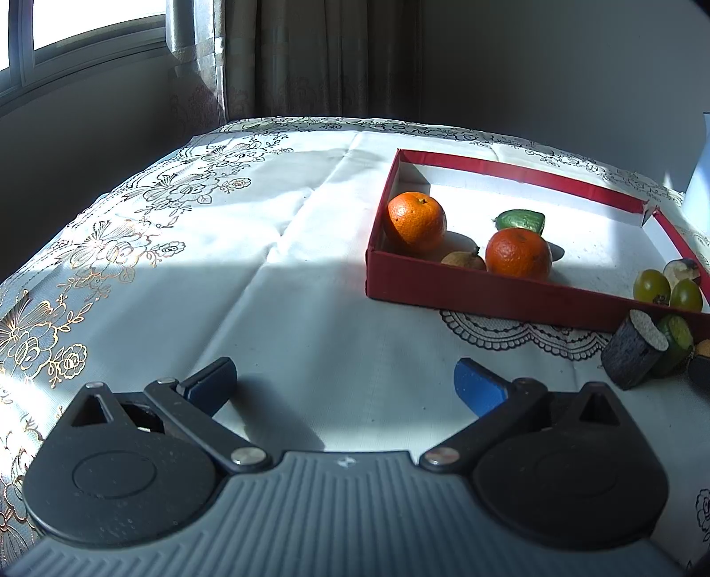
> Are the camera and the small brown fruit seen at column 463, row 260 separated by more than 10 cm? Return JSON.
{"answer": true}
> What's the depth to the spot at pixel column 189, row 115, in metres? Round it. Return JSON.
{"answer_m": 0.61}
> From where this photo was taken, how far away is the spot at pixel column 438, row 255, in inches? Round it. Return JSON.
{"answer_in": 9}
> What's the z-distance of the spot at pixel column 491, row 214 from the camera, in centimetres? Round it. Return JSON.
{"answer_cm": 27}
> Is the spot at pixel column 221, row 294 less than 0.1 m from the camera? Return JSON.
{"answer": false}
